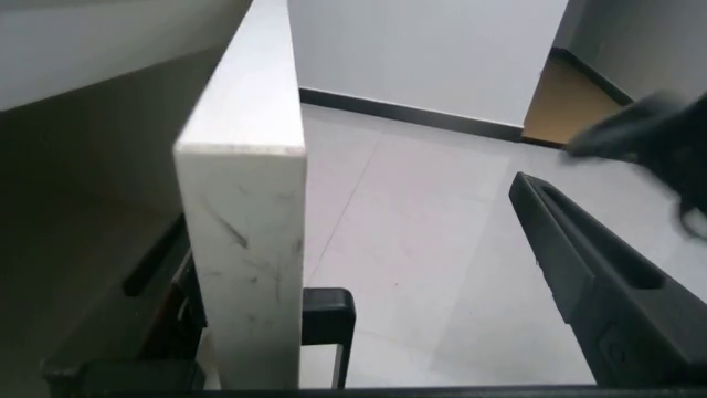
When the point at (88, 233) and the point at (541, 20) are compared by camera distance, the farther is the point at (541, 20).
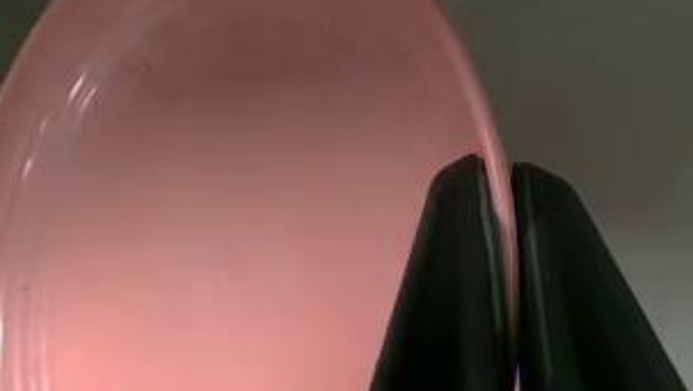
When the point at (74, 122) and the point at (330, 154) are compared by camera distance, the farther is the point at (74, 122).
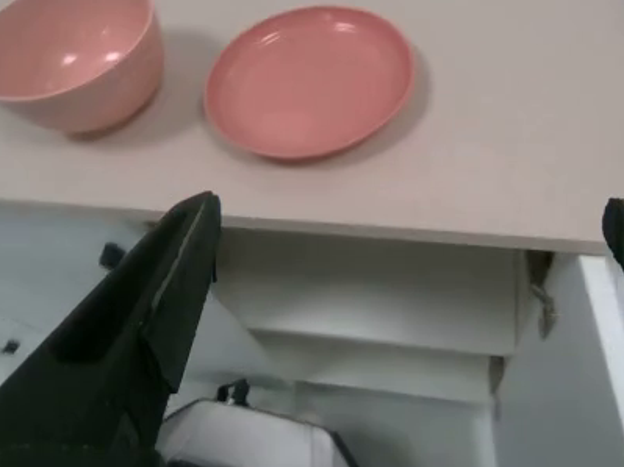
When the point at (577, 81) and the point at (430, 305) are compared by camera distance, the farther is the point at (430, 305).
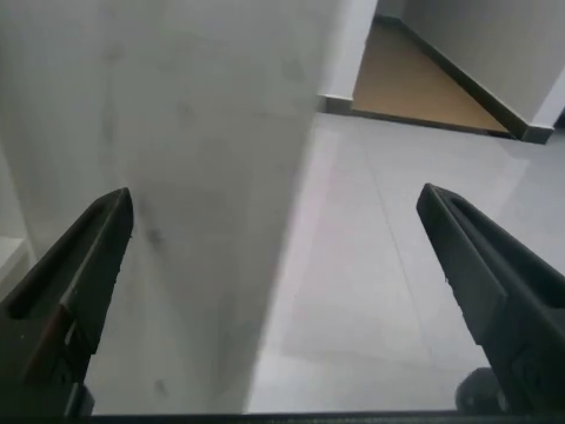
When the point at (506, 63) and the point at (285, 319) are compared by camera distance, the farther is the point at (506, 63).
